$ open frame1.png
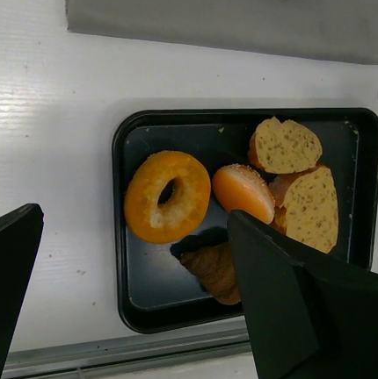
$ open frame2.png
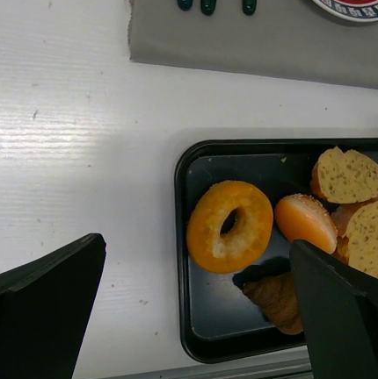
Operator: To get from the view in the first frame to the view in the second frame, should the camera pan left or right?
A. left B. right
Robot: A
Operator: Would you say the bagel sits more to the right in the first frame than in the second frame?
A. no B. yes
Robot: A
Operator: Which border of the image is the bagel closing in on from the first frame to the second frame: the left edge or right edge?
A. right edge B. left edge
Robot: A
